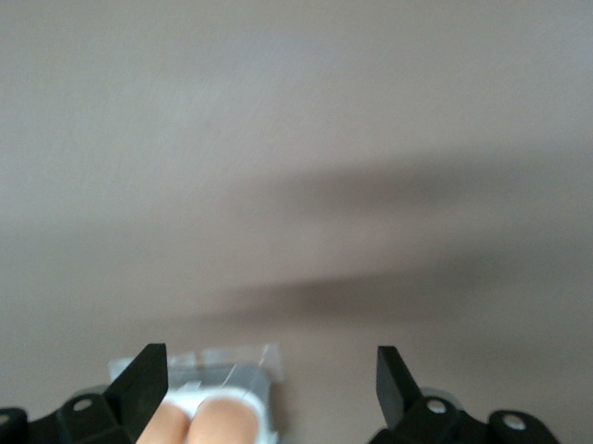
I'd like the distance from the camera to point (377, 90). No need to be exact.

21 centimeters, roughly.

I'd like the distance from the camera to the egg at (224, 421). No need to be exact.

22 centimeters, roughly.

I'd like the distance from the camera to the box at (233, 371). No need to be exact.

25 centimeters, roughly.

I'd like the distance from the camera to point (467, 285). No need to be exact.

24 centimeters, roughly.

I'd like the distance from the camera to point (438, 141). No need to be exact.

22 centimeters, roughly.

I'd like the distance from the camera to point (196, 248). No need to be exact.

24 centimeters, roughly.

